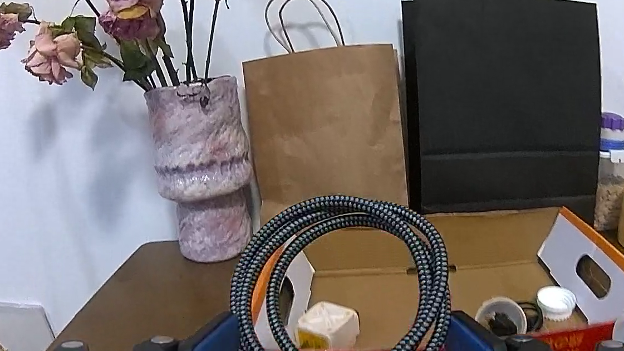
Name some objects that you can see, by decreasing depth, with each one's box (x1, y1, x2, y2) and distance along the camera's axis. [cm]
- marbled ceramic vase: [145, 76, 253, 262]; 49.8 cm
- dried pink rose: [99, 8, 161, 40]; 38.0 cm
- dried pink rose: [22, 22, 81, 85]; 35.3 cm
- white soap block: [296, 301, 359, 350]; 34.7 cm

